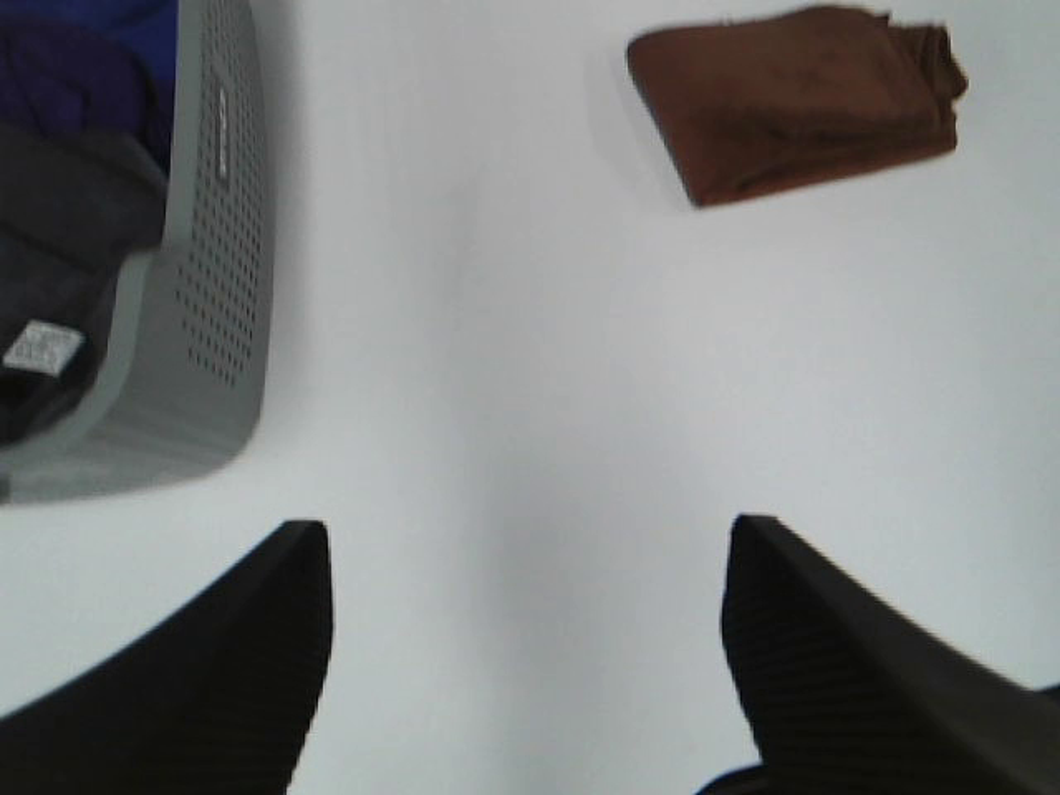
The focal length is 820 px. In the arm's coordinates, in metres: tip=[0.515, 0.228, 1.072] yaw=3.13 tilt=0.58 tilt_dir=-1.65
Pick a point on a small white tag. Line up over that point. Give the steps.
Small white tag: pixel (45, 346)
Going straight down, the gripper lands at: (488, 546)
Gap right in the image ≈ -0.239 m
Gap up in the image ≈ 0.104 m
Image right, in the arm's axes = (cos(yaw), sin(yaw)) = (cos(3.13), sin(3.13)) = (-1.000, 0.012)
Image up, in the arm's axes = (-sin(yaw), cos(yaw)) = (-0.012, -1.000)
Move = gap right * image right + gap up * image up = -0.239 * (-1.000, 0.012) + 0.104 * (-0.012, -1.000) = (0.238, -0.107) m
Goal = tip + move = (0.515, 0.228) + (0.238, -0.107) = (0.753, 0.121) m
Length of the move = sqrt(0.238^2 + (-0.107)^2) = 0.261 m
Already lined up (within 0.02 m)? 0.261 >= 0.02, so no
